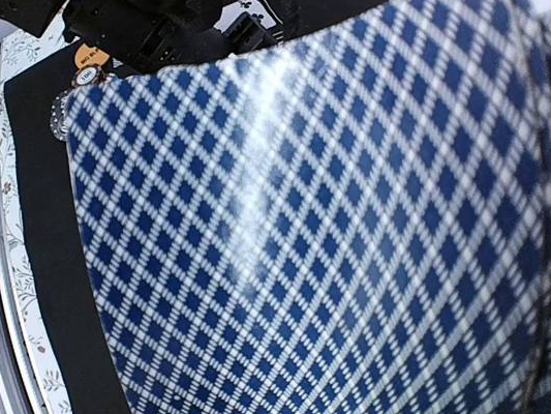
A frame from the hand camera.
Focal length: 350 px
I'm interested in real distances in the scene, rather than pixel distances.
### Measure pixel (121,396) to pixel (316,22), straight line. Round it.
Approximately 43 cm.

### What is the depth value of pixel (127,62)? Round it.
Approximately 20 cm.

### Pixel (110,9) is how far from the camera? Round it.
Approximately 17 cm.

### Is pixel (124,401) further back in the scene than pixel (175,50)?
Yes.

